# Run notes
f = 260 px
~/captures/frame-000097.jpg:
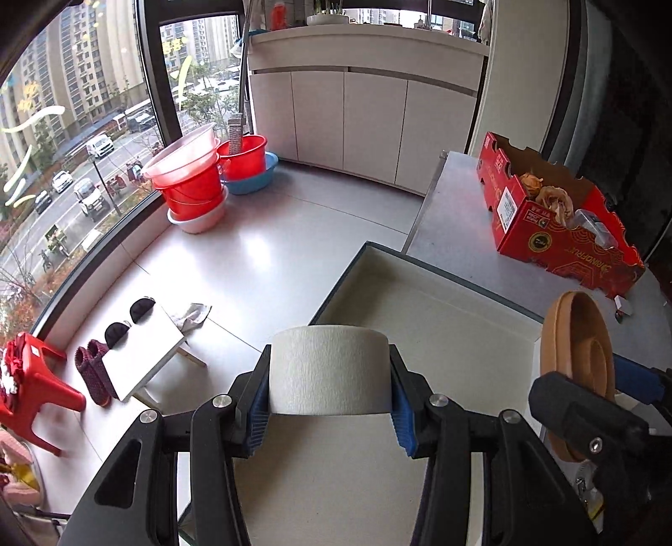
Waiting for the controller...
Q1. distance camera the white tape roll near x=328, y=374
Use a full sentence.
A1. The distance between the lens and the white tape roll near x=328, y=374 is 8.0 cm.

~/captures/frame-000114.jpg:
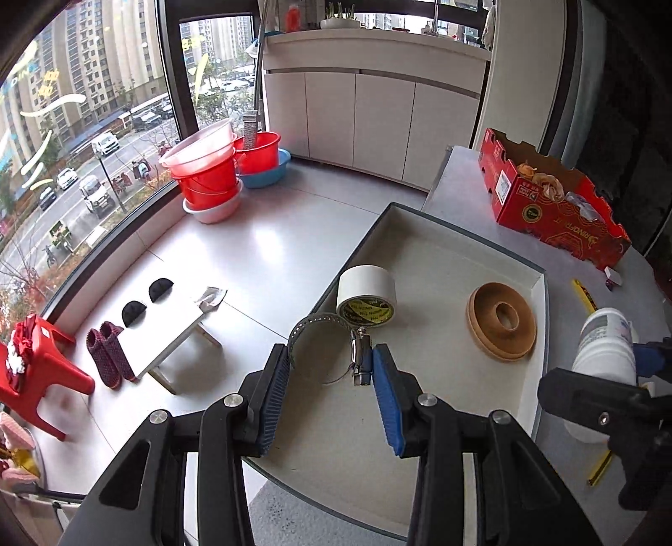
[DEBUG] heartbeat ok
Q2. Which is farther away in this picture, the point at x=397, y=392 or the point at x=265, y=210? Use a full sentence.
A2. As for the point at x=397, y=392 and the point at x=265, y=210, the farther away is the point at x=265, y=210.

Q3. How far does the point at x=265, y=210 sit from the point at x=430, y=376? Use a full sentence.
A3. In the real scene, the point at x=430, y=376 and the point at x=265, y=210 are separated by 117.9 cm, point to point.

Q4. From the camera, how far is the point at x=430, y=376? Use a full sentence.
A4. From the lens, the point at x=430, y=376 is about 19.0 cm away.

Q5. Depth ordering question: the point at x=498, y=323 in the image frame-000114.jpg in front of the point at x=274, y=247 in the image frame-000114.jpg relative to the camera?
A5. Yes

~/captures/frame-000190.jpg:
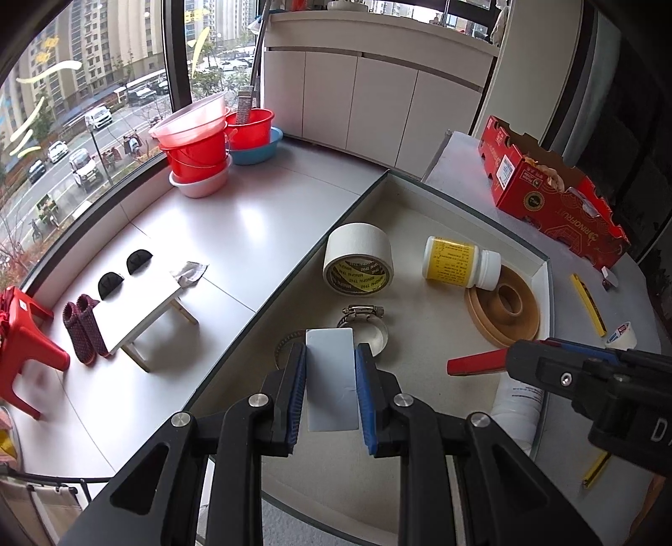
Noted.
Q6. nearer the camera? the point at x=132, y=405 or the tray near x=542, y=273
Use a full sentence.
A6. Of the point at x=132, y=405 and the tray near x=542, y=273, the lower depth value goes to the tray near x=542, y=273.

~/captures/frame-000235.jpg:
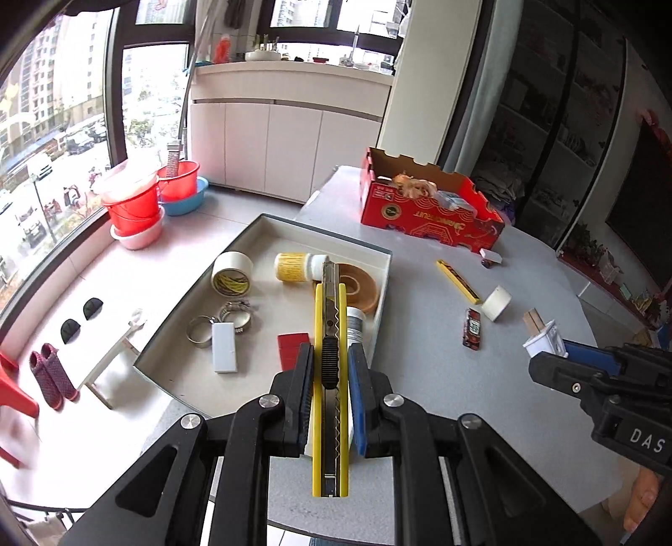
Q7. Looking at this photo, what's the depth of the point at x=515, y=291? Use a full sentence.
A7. The camera sees the point at x=515, y=291 at a depth of 41.5 cm.

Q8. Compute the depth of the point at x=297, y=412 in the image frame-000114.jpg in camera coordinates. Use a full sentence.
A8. The point at x=297, y=412 in the image frame-000114.jpg is at a depth of 17.6 cm.

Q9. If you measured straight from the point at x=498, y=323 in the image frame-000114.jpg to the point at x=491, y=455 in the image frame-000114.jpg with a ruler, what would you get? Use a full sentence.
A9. The actual distance between the point at x=498, y=323 in the image frame-000114.jpg and the point at x=491, y=455 in the image frame-000114.jpg is close to 18.1 cm.

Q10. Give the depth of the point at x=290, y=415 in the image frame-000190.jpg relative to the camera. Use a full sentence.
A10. The camera's distance to the point at x=290, y=415 in the image frame-000190.jpg comes out to 7.5 cm.

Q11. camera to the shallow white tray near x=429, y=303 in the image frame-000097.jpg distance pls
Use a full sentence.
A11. Measured from the camera, the shallow white tray near x=429, y=303 in the image frame-000097.jpg is 23.0 cm away.

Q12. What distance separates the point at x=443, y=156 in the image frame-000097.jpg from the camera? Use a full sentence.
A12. Looking through the camera, the point at x=443, y=156 in the image frame-000097.jpg is about 44.1 cm away.

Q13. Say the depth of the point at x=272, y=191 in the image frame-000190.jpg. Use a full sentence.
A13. From where the picture was taken, the point at x=272, y=191 in the image frame-000190.jpg is about 111.5 cm away.

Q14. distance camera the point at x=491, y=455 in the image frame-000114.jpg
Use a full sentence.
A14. The camera sees the point at x=491, y=455 in the image frame-000114.jpg at a depth of 5.2 cm.

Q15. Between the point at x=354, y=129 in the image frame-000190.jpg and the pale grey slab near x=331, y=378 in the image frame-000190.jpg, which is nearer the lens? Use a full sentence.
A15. Of the pale grey slab near x=331, y=378 in the image frame-000190.jpg and the point at x=354, y=129 in the image frame-000190.jpg, the shallower in depth is the pale grey slab near x=331, y=378 in the image frame-000190.jpg.

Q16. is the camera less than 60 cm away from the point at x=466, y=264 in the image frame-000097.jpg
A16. Yes

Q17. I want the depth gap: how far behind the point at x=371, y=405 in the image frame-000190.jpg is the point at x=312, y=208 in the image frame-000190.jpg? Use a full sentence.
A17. Behind the point at x=371, y=405 in the image frame-000190.jpg, at a greater camera distance, sits the point at x=312, y=208 in the image frame-000190.jpg, by 98.8 cm.

